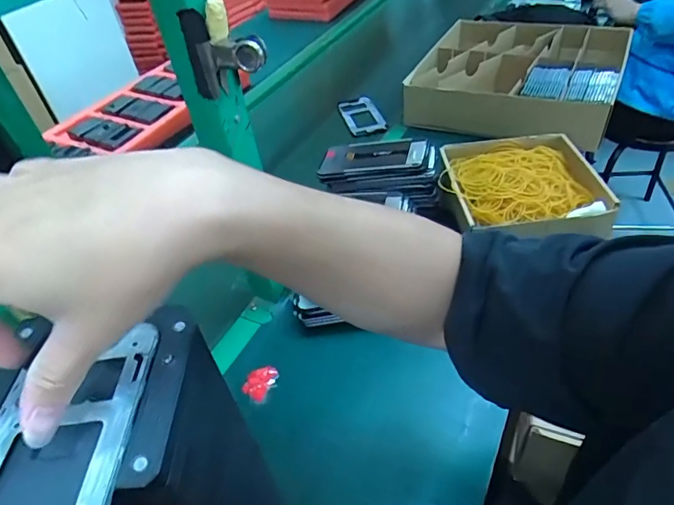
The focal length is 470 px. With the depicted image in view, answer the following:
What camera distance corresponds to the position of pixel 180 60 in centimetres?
41.7

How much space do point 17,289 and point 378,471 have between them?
417 millimetres

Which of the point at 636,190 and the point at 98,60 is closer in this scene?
the point at 98,60

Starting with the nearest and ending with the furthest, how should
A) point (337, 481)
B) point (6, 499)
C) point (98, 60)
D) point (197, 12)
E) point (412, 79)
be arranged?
point (6, 499)
point (197, 12)
point (337, 481)
point (412, 79)
point (98, 60)

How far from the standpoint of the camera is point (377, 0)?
1.759 m

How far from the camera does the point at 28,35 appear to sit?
158.5cm

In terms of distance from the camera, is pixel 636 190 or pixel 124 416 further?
pixel 636 190

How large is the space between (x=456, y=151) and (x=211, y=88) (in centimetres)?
42.4

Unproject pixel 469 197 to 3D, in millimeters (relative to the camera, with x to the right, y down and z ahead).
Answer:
(181, -75, 649)

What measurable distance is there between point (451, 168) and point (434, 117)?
27.3 cm

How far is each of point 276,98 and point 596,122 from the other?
107.7 centimetres

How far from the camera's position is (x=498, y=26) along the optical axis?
1.057 m

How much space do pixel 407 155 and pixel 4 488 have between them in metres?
0.580

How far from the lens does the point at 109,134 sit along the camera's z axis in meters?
0.945

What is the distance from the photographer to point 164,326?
27.0 cm

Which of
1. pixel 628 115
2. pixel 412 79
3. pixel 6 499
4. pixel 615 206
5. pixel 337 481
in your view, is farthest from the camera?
pixel 628 115

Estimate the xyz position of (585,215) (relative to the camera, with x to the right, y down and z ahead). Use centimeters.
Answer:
(31.8, -4.8, 60.6)

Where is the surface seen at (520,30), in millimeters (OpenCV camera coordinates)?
(405, -490, 1049)

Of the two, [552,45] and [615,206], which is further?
[552,45]

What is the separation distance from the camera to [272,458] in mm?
502

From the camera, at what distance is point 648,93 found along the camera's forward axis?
4.343 ft

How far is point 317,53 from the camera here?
1.461 m

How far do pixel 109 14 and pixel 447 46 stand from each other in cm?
104.9
